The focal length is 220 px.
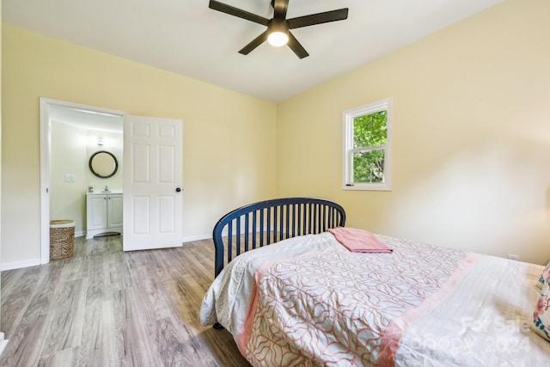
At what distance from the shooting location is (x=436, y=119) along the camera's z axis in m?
2.40

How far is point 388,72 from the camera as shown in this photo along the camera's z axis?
280cm

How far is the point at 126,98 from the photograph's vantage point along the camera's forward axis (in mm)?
3168

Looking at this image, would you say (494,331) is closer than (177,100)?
Yes

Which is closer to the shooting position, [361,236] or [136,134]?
[361,236]

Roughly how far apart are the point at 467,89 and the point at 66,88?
180 inches

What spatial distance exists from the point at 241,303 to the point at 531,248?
2455 millimetres

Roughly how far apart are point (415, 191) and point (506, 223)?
0.78 metres

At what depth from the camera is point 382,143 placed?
2.93 m

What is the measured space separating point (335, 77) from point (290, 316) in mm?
3442

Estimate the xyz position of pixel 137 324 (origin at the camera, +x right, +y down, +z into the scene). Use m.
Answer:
(-0.98, 1.00, 1.56)

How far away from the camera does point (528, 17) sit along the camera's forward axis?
188 centimetres

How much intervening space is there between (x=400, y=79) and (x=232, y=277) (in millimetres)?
2906

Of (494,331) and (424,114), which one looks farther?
(424,114)

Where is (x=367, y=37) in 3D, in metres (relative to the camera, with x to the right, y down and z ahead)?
(1.05, -1.66, 2.50)

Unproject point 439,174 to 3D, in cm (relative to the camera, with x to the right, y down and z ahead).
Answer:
(177, -9, 237)

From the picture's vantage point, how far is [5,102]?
96.0 inches

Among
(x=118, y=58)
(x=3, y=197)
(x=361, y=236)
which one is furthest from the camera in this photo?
(x=118, y=58)

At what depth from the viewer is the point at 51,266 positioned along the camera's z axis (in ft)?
8.39

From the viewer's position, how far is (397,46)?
2660mm

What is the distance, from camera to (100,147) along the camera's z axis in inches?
177

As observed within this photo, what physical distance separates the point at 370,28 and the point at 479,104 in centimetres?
133

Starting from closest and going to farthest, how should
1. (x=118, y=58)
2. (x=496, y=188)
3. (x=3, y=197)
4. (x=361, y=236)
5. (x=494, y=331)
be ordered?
(x=494, y=331)
(x=361, y=236)
(x=496, y=188)
(x=3, y=197)
(x=118, y=58)
